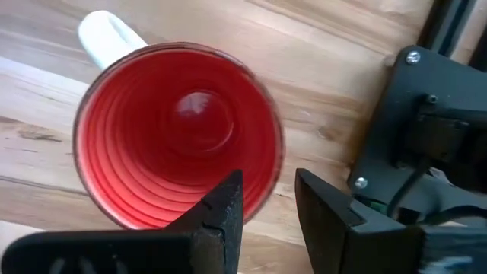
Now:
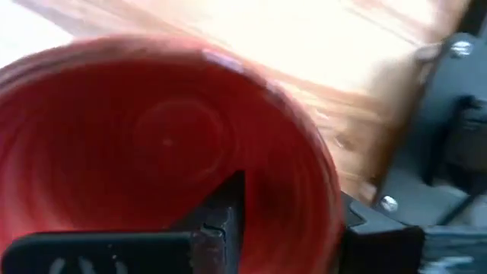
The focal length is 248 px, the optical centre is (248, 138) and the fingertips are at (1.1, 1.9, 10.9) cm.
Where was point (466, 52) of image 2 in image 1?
[415, 59]
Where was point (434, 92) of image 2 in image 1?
[393, 92]
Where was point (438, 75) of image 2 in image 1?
[395, 79]
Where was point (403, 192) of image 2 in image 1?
[372, 172]
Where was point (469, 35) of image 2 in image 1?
[418, 46]
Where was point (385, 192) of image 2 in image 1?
[358, 173]
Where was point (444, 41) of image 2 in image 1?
[399, 52]
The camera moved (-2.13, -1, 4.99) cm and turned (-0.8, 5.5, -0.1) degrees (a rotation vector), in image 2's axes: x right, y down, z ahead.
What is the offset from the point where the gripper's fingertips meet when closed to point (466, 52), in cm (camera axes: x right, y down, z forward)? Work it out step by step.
Same point in image 1: (415, 59)
Lens distortion: small
Corrected for the turn = (415, 59) rotated by (0.8, -5.5, 0.1) degrees = (383, 60)
Shift in x = 383 - 466 = -83 px
Pixels from centre = 383 - 248 = 135 px
Depth = (focal length * move right - pixels from centre * move ahead) / shift = (248 * (-2.13) - 135 * 4.99) / (-83) = (-528.24 - 673.65) / (-83) = -1201.89 / (-83) = 14.5 cm
Right of the camera: about 13.0 cm
Down from the camera: about -5.1 cm
From the fingertips = (right, down, depth) - fingertips = (13.0, -5.1, 14.5) - (1.1, 1.9, 10.9) = (11.9, -7.0, 3.6) cm
Would the fingertips close on that exact spot? no
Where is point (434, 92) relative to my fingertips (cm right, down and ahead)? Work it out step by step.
Same point in image 1: (393, 92)
Lens distortion: small
Corrected for the turn = (393, 92) rotated by (0.8, -5.5, 0.1) degrees = (363, 91)
Shift in x = 363 - 434 = -71 px
Pixels from centre = 363 - 248 = 115 px
Depth = (focal length * move right - pixels from centre * move ahead) / shift = (248 * (-2.13) - 115 * 4.99) / (-71) = (-528.24 - 573.85) / (-71) = -1102.09 / (-71) = 15.5 cm
Right of the camera: about 11.8 cm
Down from the camera: about -2.9 cm
From the fingertips = (right, down, depth) - fingertips = (11.8, -2.9, 15.5) - (1.1, 1.9, 10.9) = (10.7, -4.8, 4.6) cm
Would the fingertips close on that exact spot? no
